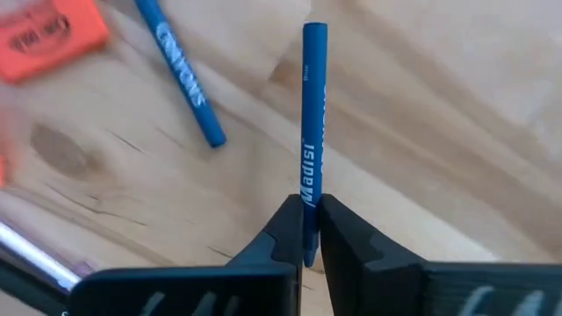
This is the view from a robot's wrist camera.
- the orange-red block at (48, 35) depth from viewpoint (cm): 10.7
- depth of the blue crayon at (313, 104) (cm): 9.0
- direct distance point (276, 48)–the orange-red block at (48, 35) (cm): 8.6
